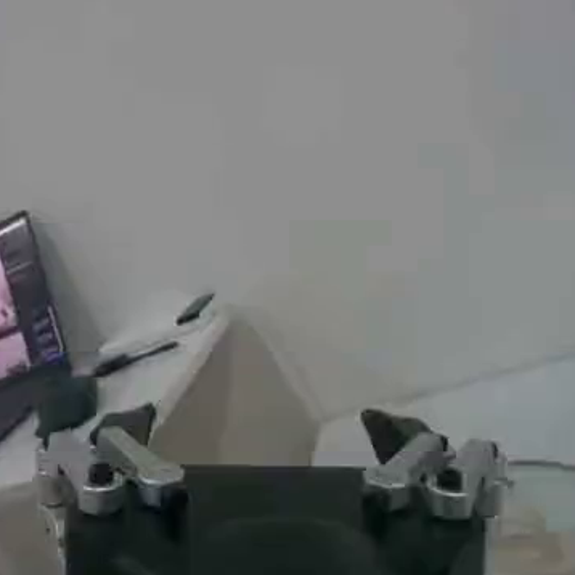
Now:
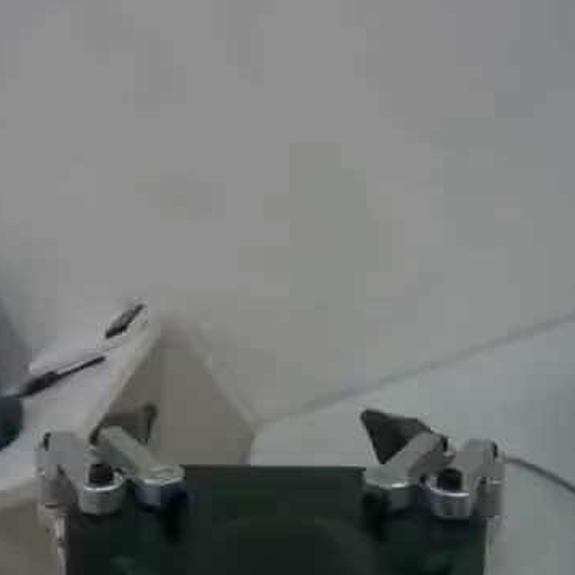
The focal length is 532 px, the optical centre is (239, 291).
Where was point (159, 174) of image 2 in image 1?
[237, 163]
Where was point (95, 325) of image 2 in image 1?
[166, 311]
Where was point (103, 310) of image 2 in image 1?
[174, 297]
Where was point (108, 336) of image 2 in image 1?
[179, 322]
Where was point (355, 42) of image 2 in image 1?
[448, 29]
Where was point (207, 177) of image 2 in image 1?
[286, 167]
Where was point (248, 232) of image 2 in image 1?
[324, 224]
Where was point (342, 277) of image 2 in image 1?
[421, 274]
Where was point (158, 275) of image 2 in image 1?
[230, 264]
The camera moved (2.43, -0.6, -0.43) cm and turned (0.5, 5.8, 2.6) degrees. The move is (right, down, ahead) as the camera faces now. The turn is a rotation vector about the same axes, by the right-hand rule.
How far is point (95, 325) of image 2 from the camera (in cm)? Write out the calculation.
Match in image 1: (166, 311)
Lens distortion: small
Corrected for the turn = (166, 311) rotated by (-0.5, -5.8, -2.6) degrees = (111, 321)
Parallax in x = 111 - 95 = 16 px
Pixels from centre = 111 - 239 = -128 px
Depth = (focal length * move right - pixels from centre * move ahead) / parallax = (532 * 2.43 - (-128) * (-0.43)) / 16 = (1292.76 - 55.04) / 16 = 1237.72 / 16 = 77.4 cm
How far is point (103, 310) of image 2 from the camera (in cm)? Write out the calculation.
Match in image 1: (174, 297)
Lens distortion: small
Corrected for the turn = (174, 297) rotated by (-0.5, -5.8, -2.6) degrees = (119, 306)
Parallax in x = 119 - 103 = 16 px
Pixels from centre = 119 - 239 = -120 px
Depth = (focal length * move right - pixels from centre * move ahead) / parallax = (532 * 2.43 - (-120) * (-0.43)) / 16 = (1292.76 - 51.6) / 16 = 1241.16 / 16 = 77.6 cm
